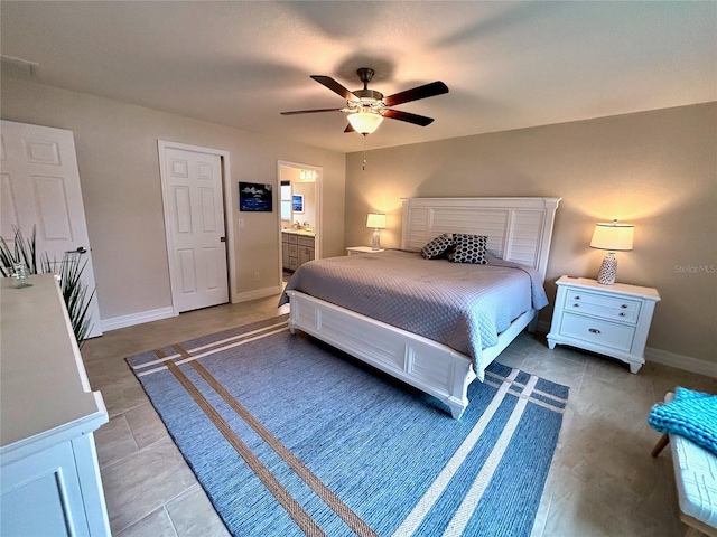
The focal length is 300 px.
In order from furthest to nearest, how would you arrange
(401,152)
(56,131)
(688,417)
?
(401,152) > (56,131) > (688,417)

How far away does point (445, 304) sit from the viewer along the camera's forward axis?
6.57 feet

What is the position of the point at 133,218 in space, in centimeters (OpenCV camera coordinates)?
(-243, -54, 322)

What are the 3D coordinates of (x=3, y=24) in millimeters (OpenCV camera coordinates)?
(-2001, -1381, 1676)

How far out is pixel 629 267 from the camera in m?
2.91

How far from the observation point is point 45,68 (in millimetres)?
2238

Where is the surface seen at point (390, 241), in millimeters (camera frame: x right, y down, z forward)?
(522, -449, 4859)

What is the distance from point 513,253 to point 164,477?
3671 mm

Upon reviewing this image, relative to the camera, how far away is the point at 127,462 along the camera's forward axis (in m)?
1.59

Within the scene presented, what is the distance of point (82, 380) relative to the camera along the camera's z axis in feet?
2.54

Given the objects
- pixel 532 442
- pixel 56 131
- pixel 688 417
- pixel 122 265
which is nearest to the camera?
pixel 688 417

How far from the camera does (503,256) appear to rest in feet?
11.7

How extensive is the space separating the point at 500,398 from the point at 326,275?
1727 mm

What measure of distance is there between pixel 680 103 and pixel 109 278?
18.2 feet

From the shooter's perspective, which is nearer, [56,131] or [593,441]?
[593,441]

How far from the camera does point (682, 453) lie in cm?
128

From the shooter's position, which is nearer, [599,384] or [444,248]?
[599,384]

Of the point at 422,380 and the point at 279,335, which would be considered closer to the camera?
the point at 422,380

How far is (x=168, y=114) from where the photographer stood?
329 centimetres

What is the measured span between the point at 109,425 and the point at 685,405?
3218mm

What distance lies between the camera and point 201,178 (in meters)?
3.68

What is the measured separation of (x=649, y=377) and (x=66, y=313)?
4039mm

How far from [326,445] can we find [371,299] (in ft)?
3.54
